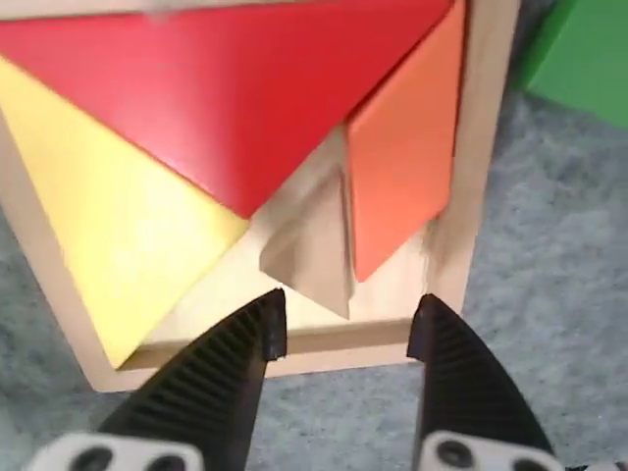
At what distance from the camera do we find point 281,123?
10.4 centimetres

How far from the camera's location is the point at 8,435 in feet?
0.56

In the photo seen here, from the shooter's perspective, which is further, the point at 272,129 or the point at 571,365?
the point at 571,365

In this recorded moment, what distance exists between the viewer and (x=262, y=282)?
13.7cm

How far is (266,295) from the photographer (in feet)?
0.40

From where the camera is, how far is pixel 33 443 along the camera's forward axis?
6.85 inches

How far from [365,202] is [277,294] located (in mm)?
35

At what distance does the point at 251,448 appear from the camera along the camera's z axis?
186mm

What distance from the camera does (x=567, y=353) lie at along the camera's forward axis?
166 mm

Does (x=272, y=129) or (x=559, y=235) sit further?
(x=559, y=235)

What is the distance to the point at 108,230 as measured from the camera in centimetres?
11.8

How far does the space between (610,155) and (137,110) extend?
0.12 meters

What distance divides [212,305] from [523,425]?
9.4cm

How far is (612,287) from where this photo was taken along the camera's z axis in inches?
5.89

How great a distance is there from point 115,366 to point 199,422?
0.08 metres

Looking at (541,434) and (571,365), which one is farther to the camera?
(571,365)

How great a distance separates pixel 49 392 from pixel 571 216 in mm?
186

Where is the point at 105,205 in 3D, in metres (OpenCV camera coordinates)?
(-0.056, -0.008, 0.114)

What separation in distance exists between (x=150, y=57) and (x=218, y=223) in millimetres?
42

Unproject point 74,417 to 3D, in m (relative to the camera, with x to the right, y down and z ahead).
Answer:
(-0.094, 0.069, 0.167)

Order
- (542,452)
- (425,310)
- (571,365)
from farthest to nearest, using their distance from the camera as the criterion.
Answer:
(571,365), (425,310), (542,452)

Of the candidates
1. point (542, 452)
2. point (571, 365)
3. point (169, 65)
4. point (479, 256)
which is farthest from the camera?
point (571, 365)

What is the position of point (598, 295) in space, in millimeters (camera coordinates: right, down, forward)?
(94, 20, 151)
